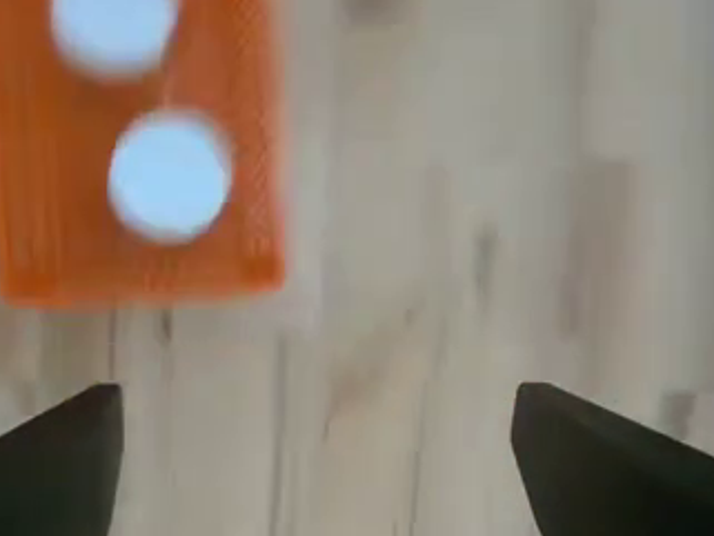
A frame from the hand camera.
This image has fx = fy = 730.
Against the orange basket at pixel (58,116), is the white cap at pixel (172,172) positioned right or left in this shot?
A) right
B) left
A
Based on the photo, is the white cap at pixel (172,172) narrow enough to grip with fingers that open to 2 centimetres?
A) Yes
B) No
B
